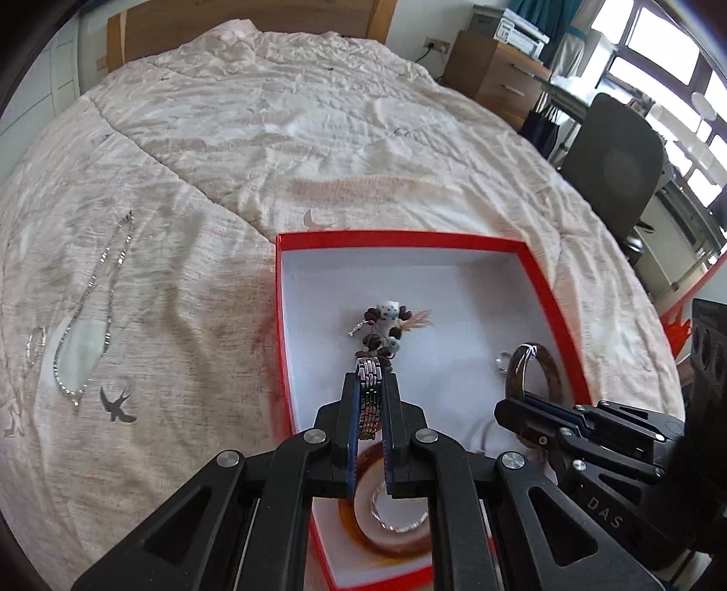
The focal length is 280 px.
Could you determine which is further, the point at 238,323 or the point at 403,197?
the point at 403,197

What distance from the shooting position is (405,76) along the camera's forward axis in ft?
2.285

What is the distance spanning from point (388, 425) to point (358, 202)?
213mm

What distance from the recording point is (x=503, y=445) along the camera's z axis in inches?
6.40

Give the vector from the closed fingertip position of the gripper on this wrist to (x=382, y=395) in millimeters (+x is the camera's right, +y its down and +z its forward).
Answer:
(5, -2, -27)

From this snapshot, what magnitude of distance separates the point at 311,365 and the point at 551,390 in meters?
0.179

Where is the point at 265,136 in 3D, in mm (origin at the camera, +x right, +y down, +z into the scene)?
(-131, -217, 284)

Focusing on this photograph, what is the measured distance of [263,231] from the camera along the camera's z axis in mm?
200

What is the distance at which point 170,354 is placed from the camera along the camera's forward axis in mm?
139

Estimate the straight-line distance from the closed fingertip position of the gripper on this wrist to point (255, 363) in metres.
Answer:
0.068

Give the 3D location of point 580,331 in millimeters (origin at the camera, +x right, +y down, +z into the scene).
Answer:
(206, 21, 216)

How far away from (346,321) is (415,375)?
0.057 meters

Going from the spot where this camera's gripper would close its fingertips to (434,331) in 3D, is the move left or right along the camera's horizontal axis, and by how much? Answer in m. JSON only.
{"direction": "right", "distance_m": 0.046}

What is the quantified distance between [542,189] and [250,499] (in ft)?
1.619

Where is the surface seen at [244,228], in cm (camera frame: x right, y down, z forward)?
(-9.7, -6.3, 19.6)

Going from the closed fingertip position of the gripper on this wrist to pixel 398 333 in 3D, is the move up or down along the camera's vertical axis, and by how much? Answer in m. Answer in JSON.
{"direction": "up", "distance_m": 0.020}

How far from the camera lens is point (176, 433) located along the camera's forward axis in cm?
11.8

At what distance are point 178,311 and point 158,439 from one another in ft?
0.268

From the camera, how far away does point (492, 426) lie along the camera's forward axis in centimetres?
16.8

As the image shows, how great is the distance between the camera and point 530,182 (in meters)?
0.370

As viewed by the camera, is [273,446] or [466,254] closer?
[273,446]

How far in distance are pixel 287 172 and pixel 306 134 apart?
0.111 m

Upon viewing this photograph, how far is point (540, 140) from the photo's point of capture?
3.771 feet

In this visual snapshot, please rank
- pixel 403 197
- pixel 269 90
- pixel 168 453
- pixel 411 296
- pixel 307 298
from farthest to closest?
1. pixel 269 90
2. pixel 403 197
3. pixel 411 296
4. pixel 307 298
5. pixel 168 453

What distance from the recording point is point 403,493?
66 millimetres

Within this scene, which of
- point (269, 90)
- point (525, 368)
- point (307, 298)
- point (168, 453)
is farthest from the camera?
point (269, 90)

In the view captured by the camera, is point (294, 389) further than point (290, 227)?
No
